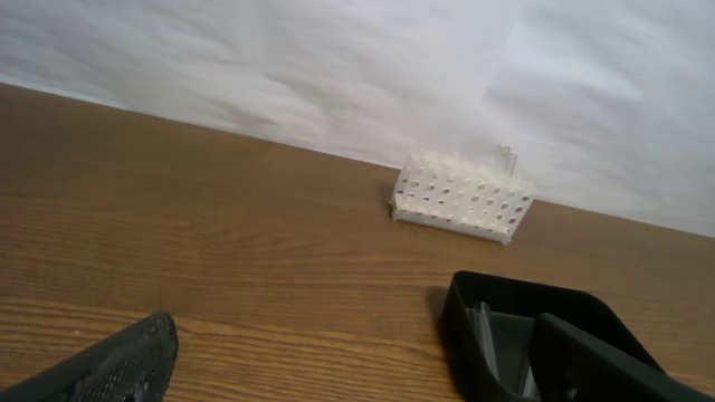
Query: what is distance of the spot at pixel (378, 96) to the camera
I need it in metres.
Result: 0.599
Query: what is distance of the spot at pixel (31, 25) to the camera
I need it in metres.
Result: 0.509
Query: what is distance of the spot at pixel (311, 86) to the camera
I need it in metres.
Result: 0.583
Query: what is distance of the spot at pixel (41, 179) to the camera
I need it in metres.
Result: 0.389
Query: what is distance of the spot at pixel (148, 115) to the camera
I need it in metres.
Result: 0.587
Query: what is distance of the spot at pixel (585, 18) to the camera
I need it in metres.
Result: 0.557
